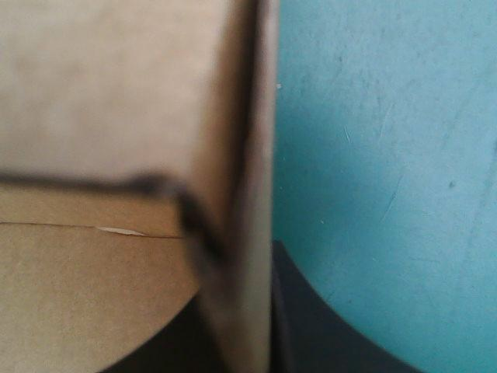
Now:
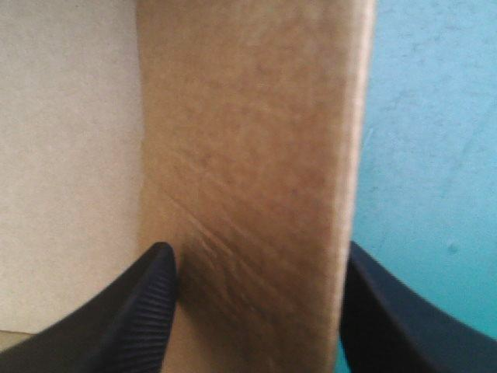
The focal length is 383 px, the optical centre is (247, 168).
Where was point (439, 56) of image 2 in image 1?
[433, 55]
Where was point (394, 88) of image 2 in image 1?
[405, 76]
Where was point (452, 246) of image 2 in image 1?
[451, 185]
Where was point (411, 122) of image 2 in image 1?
[417, 97]
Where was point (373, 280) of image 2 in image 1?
on the gripper
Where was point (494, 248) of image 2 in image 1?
[484, 187]
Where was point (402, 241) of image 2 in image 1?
[414, 179]
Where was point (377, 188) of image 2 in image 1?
[395, 141]
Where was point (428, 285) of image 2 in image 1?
[435, 214]
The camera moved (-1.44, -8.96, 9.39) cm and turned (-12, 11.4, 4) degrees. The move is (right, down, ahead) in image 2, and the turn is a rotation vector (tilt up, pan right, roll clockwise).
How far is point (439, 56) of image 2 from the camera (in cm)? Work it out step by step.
Same point in image 1: (433, 55)
Lens distortion: small
Corrected for the turn = (433, 55) rotated by (12, -11.4, -4) degrees = (347, -38)
Shift in y = -38 - 56 = -94 px
Pixels from centre = -38 - 168 = -206 px
Depth = (focal length * move down - pixels from centre * move ahead) / shift = (383 * (-8.96) - (-206) * 9.39) / (-94) = (-3431.68 - (-1934.34)) / (-94) = -1497.34 / (-94) = 15.9 cm
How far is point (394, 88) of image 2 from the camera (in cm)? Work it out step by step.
Same point in image 1: (405, 76)
Lens distortion: small
Corrected for the turn = (405, 76) rotated by (12, -11.4, -4) degrees = (320, -15)
Shift in y = -15 - 88 = -103 px
Pixels from centre = -15 - 168 = -183 px
Depth = (focal length * move down - pixels from centre * move ahead) / shift = (383 * (-8.96) - (-183) * 9.39) / (-103) = (-3431.68 - (-1718.37)) / (-103) = -1713.31 / (-103) = 16.6 cm
